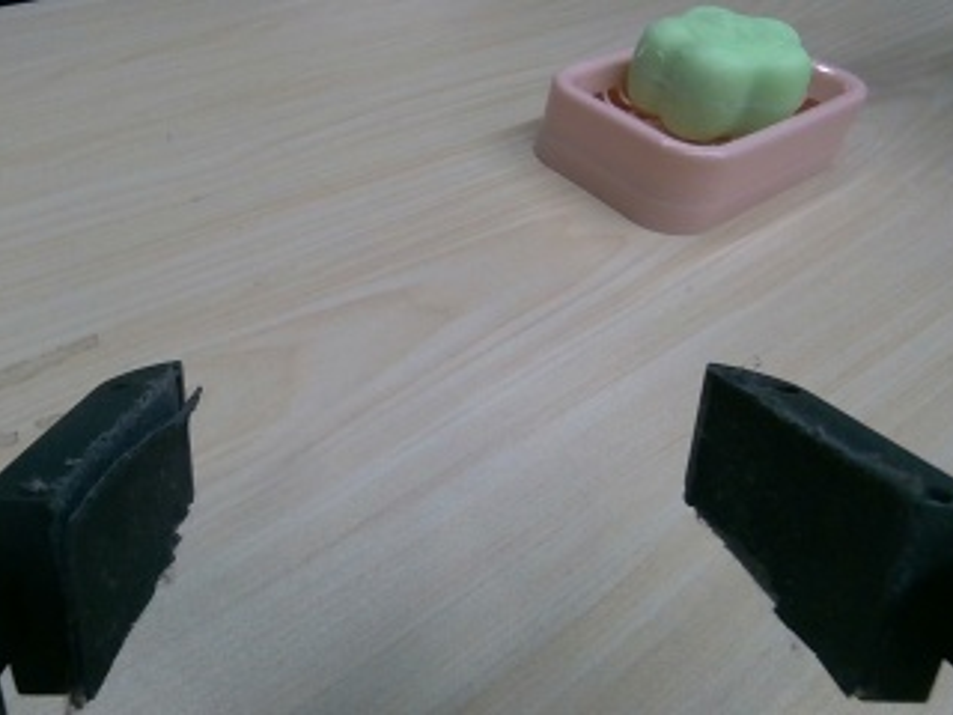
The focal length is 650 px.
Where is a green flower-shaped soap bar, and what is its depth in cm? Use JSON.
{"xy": [719, 67], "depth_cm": 24.1}
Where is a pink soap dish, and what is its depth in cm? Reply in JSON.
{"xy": [680, 186], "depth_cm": 23.8}
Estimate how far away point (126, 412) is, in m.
0.08
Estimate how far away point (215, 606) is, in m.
0.15
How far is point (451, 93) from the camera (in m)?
0.32
